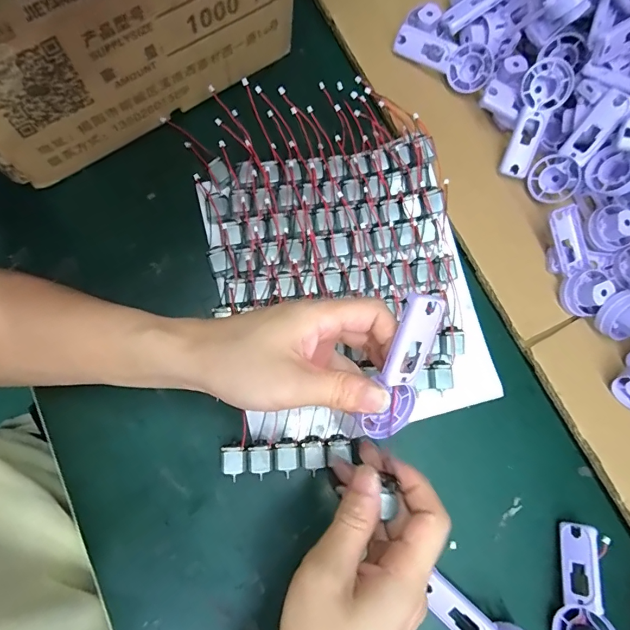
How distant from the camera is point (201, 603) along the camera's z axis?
30.2 centimetres

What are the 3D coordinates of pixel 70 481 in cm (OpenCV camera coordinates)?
(-18.4, 12.5, 31.6)

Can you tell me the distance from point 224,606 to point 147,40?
16.10 inches

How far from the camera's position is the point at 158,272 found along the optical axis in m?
0.36

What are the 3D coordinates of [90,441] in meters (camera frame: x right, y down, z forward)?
(-0.169, 0.096, 0.317)

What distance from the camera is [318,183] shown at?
370mm

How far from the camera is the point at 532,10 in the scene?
1.158ft

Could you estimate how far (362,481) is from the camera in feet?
0.81

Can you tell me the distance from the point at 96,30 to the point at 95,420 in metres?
0.27

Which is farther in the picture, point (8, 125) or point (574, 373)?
point (574, 373)

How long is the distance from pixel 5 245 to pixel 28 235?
19 mm

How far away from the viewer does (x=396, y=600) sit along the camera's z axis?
0.21 meters

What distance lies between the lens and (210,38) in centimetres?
33.5

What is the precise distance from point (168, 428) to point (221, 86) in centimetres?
30.7

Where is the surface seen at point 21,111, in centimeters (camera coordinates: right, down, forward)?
(-20.0, -13.9, 28.6)

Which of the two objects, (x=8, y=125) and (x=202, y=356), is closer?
(x=202, y=356)

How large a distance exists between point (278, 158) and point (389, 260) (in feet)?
0.44

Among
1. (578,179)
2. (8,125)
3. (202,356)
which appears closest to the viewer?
(202,356)

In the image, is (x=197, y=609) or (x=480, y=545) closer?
(x=197, y=609)

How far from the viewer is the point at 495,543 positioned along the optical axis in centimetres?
33.0

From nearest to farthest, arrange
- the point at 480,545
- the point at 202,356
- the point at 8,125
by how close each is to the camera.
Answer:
the point at 202,356 < the point at 8,125 < the point at 480,545

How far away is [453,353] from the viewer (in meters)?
0.35

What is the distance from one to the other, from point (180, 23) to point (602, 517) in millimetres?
502
